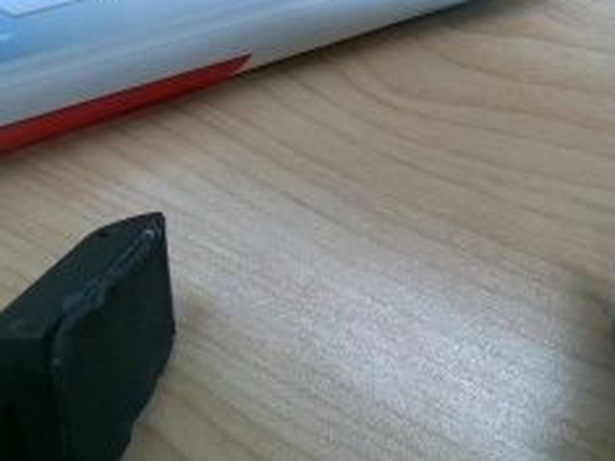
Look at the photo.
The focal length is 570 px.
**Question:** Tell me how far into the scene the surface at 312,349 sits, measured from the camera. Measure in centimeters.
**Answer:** 10.3 cm

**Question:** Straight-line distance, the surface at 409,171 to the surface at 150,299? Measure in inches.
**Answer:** 2.4 in

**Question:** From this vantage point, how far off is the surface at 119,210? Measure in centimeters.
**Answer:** 11.9 cm

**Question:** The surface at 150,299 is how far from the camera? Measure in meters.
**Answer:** 0.084 m

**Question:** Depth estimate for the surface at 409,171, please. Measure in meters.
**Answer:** 0.118 m

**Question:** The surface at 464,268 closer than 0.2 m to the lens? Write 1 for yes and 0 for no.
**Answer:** 1

